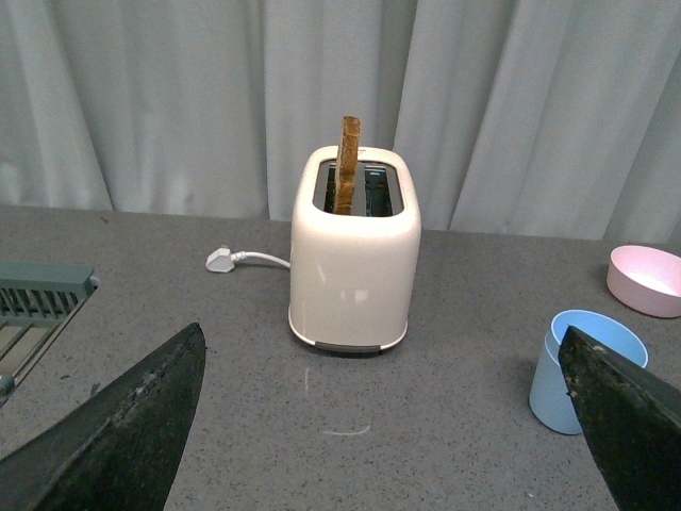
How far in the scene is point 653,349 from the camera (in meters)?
0.503

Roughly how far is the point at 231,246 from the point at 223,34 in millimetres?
293

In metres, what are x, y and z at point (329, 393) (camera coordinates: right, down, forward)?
(-0.011, 0.132, 0.426)

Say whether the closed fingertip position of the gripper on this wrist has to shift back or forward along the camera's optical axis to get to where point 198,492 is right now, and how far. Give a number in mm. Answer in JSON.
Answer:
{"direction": "forward", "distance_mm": 236}

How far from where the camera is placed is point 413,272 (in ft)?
1.402

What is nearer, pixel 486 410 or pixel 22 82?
pixel 486 410

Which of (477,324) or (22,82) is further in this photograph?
(22,82)

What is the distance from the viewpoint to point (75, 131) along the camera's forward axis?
638mm

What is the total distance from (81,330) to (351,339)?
1.026ft

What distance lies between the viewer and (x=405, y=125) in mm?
595

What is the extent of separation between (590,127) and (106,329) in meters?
0.696

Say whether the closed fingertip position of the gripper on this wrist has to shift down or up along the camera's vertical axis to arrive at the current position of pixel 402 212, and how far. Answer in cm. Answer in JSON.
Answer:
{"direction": "up", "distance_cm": 6.9}

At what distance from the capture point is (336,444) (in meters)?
0.380

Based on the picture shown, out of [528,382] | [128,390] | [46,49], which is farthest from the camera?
[46,49]

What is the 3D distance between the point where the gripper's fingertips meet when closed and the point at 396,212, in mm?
319

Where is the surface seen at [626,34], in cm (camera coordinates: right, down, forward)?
(36.7, -29.1, 54.0)

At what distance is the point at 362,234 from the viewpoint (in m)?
0.384

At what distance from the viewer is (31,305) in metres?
0.568

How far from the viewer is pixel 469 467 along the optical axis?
0.368 meters

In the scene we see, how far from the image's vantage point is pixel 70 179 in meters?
0.689

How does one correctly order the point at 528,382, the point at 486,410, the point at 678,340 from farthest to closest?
1. the point at 678,340
2. the point at 528,382
3. the point at 486,410

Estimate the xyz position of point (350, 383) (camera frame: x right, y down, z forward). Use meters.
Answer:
(0.011, 0.126, 0.438)

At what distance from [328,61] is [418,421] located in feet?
1.506

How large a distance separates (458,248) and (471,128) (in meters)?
0.185

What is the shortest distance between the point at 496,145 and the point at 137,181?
571 mm

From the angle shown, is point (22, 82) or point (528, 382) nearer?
point (528, 382)

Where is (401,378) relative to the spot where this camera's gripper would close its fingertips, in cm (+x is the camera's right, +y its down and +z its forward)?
(5.6, 10.2, 34.7)
